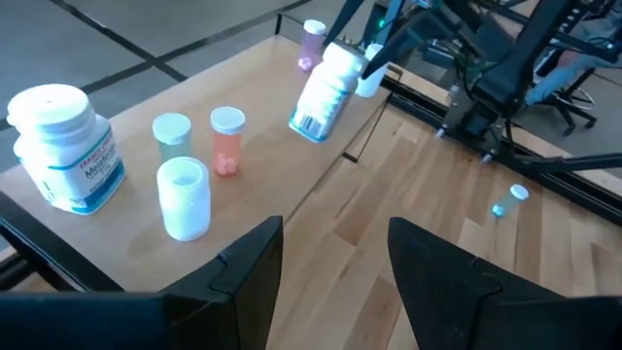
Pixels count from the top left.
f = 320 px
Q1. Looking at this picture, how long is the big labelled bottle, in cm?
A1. 8.9cm

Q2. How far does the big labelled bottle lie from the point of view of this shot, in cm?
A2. 18.9cm

